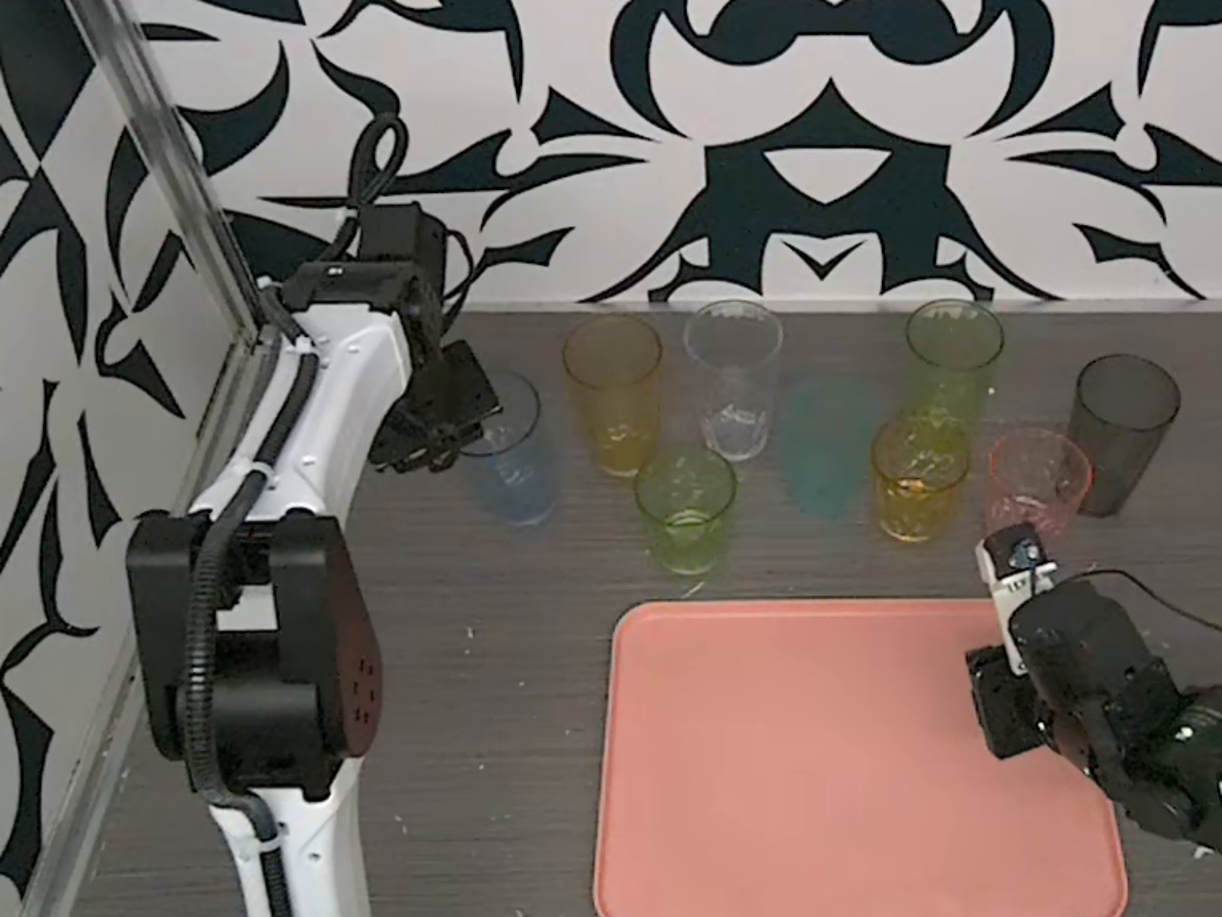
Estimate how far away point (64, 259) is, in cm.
98.3
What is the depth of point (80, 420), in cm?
99.9
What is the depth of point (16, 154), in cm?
91.8
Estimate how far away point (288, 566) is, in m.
0.548
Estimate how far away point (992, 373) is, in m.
1.037
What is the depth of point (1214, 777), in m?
0.610
